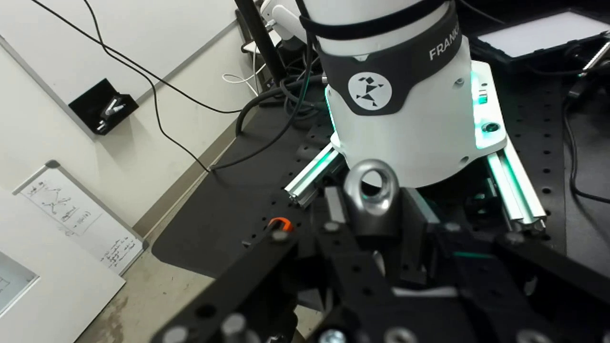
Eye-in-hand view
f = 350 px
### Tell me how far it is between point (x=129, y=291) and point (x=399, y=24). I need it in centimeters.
I get 162.9 cm.

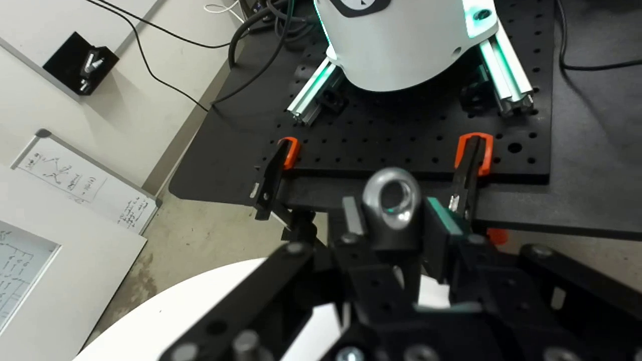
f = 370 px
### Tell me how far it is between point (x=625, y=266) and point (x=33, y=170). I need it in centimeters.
I get 182.3 cm.

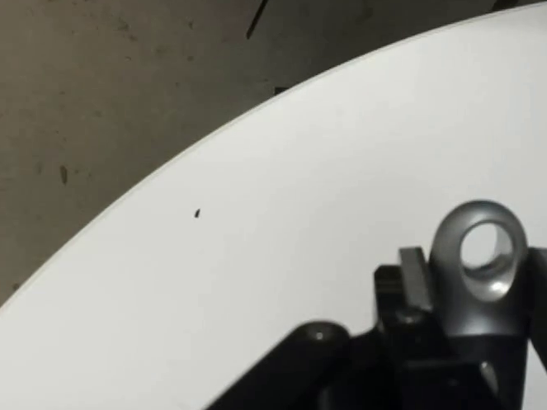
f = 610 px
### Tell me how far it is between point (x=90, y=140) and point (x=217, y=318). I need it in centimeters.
I get 81.7 cm.

